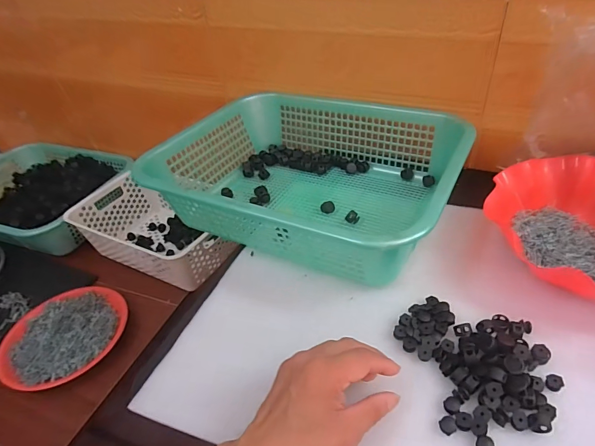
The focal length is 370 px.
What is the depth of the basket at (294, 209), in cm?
51.6
